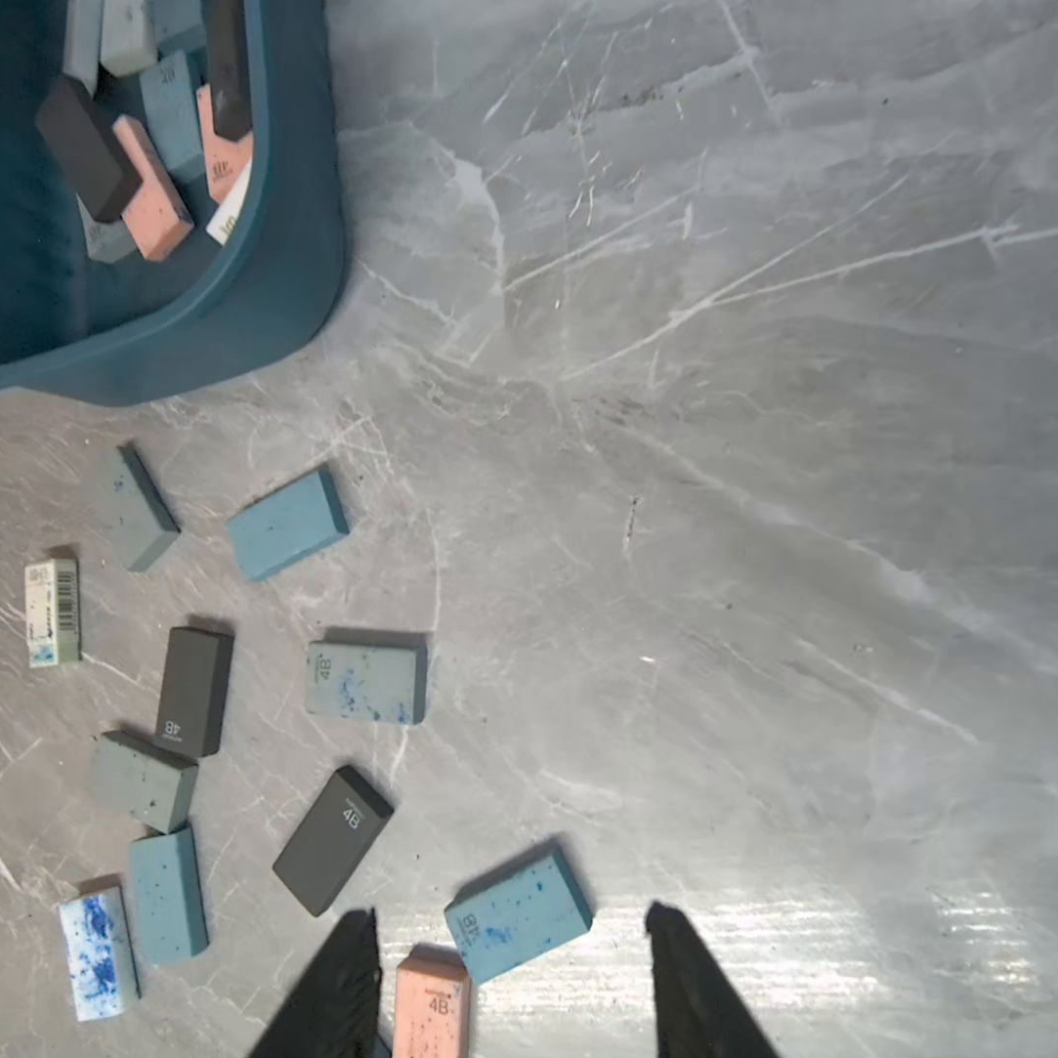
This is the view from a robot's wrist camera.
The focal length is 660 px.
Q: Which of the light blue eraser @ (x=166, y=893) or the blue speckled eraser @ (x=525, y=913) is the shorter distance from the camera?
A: The blue speckled eraser
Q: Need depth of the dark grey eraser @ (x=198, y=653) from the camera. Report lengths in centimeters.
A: Approximately 25.8cm
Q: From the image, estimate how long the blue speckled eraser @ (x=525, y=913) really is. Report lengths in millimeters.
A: Approximately 46mm
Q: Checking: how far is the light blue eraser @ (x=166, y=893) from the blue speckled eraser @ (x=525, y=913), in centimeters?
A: Approximately 14.6cm
